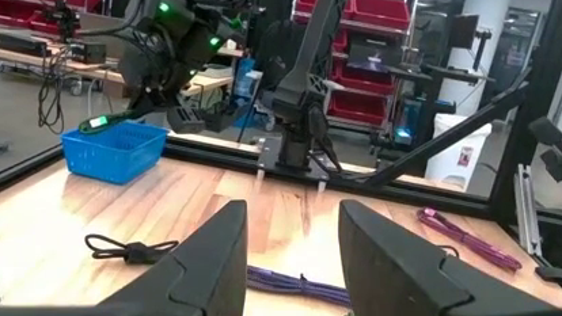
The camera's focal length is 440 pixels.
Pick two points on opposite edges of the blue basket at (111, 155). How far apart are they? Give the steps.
Actual size ≈ 14.7 cm
Opposite edges: (65, 153), (160, 153)
Apparent size = 160 - 65 = 95 px
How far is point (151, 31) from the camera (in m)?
0.544
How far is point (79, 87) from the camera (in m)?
3.699
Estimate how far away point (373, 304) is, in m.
0.084
